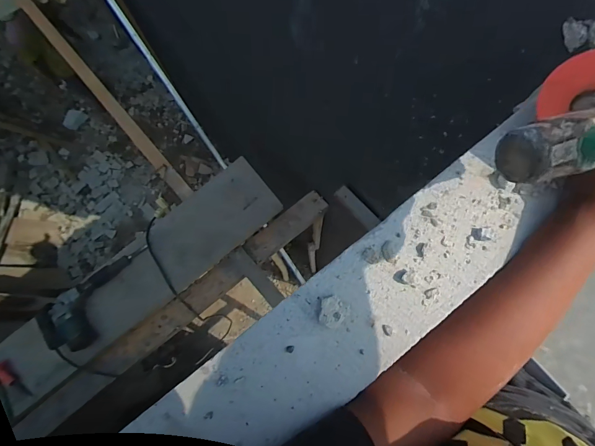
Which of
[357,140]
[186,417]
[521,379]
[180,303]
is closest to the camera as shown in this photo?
[186,417]

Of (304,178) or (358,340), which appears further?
(304,178)

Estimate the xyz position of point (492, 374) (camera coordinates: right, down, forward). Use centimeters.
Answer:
(17.1, 13.3, 31.0)

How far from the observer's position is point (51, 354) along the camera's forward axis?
1.30 m

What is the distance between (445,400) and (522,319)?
97 millimetres

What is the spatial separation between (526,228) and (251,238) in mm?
1258

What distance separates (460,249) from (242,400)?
23.4 centimetres

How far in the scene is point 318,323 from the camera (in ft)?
1.01

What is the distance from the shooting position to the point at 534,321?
0.31 metres

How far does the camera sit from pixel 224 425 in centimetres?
29.1

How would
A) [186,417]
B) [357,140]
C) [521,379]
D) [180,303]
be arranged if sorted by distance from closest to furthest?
[186,417]
[521,379]
[357,140]
[180,303]

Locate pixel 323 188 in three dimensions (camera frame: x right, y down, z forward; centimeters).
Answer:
(11.5, -15.7, 157.6)

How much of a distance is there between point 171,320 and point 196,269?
22.6 cm

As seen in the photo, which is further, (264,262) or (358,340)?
(264,262)

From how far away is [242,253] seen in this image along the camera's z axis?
144.8cm

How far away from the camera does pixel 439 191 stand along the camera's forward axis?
0.34 m

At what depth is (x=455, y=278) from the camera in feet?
1.04

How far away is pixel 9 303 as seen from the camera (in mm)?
1959

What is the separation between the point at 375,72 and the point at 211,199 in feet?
3.15

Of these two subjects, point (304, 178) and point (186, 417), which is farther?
point (304, 178)

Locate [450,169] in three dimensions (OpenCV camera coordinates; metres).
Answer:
(0.148, -0.052, 0.341)

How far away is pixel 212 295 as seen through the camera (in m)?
1.47

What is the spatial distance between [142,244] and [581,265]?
140.7 centimetres
